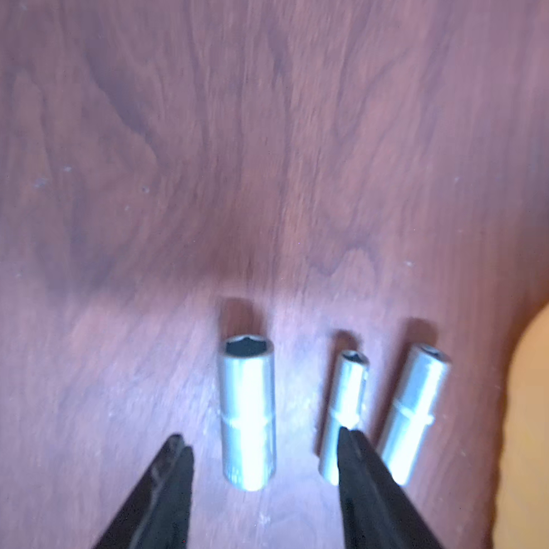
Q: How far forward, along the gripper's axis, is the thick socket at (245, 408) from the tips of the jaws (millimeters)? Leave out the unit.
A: 25
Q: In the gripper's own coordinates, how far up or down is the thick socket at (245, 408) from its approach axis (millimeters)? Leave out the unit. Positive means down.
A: 21
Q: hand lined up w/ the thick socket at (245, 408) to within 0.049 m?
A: yes
